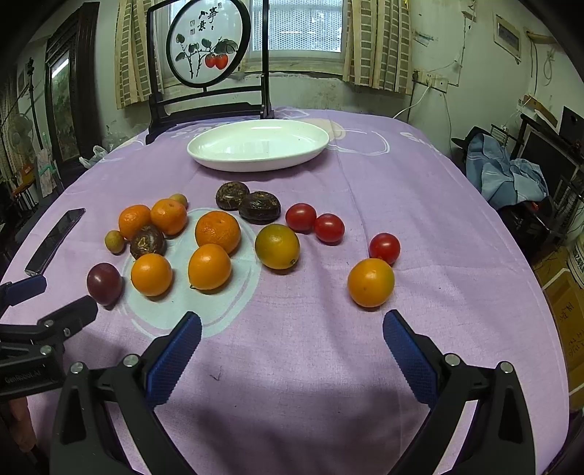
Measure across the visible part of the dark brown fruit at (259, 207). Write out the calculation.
Real size: about 4.5 cm
Opposite edges: (239, 207), (280, 207)
Apparent size = 280 - 239 = 41 px
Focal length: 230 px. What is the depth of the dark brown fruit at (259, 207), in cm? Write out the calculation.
Distance from the camera = focal length * real size / apparent size = 230 * 4.5 / 41 = 25.2 cm
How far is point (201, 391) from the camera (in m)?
0.119
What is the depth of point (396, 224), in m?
0.242
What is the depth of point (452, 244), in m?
0.216
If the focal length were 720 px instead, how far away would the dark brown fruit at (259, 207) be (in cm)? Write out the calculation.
Distance from the camera = focal length * real size / apparent size = 720 * 4.5 / 41 = 79.0 cm
